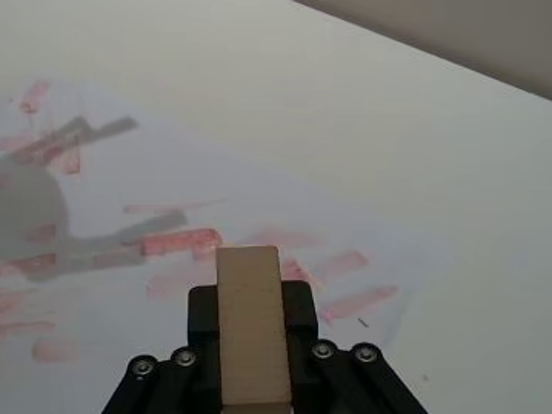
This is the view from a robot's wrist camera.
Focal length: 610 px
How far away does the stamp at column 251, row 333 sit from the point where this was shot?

approximately 15.4 centimetres

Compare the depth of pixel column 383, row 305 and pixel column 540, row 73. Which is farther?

pixel column 540, row 73

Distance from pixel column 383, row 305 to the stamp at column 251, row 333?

approximately 15.9 centimetres

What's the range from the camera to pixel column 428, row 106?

approximately 39.0 centimetres

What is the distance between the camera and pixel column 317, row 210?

approximately 33.7 centimetres

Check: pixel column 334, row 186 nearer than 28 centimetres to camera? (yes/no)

no

